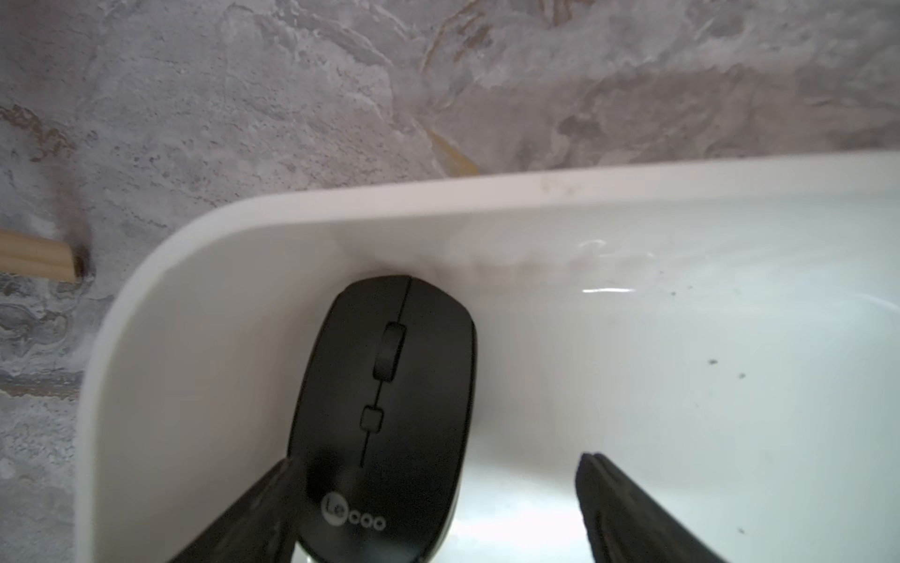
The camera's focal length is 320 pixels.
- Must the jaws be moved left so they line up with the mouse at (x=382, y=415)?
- Yep.
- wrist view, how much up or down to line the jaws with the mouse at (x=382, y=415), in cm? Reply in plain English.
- 1.5 cm up in the tool frame.
